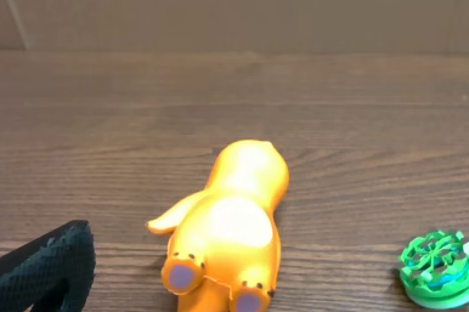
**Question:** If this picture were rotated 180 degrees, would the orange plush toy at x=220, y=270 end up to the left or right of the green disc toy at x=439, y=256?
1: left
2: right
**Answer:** 2

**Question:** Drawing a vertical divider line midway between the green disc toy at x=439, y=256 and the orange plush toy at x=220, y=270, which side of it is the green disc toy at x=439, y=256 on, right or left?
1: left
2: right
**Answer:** 2

